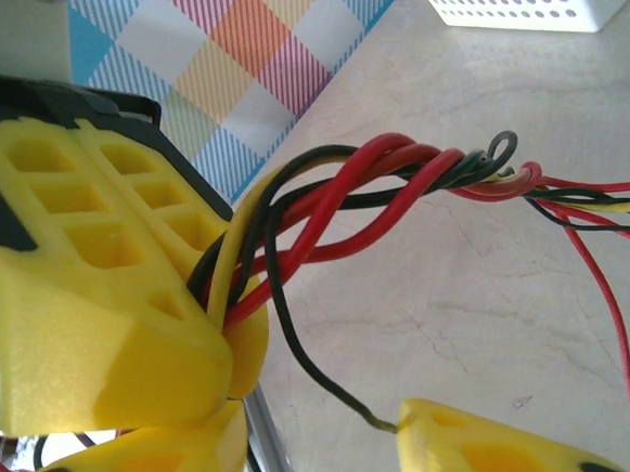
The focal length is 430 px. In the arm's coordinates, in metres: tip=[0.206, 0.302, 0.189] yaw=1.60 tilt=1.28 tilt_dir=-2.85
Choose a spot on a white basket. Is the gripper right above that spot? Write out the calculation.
White basket: pixel (561, 21)
Going straight down, the gripper lands at: (320, 421)
Error right in the image ≈ 0.122 m
Error up in the image ≈ 0.325 m
Image right, in the arm's axes = (cos(yaw), sin(yaw)) = (cos(1.60), sin(1.60)) = (-0.029, 1.000)
Image up, in the arm's axes = (-sin(yaw), cos(yaw)) = (-1.000, -0.029)
Move = error right × image right + error up × image up = 0.122 × (-0.029, 1.000) + 0.325 × (-1.000, -0.029) = (-0.329, 0.113) m
Goal = tip + move = (0.206, 0.302) + (-0.329, 0.113) = (-0.123, 0.415) m
Distance to move = √((-0.329)² + 0.113²) = 0.348 m
Lined up (within 0.02 m)? 0.348 ≥ 0.02, so no
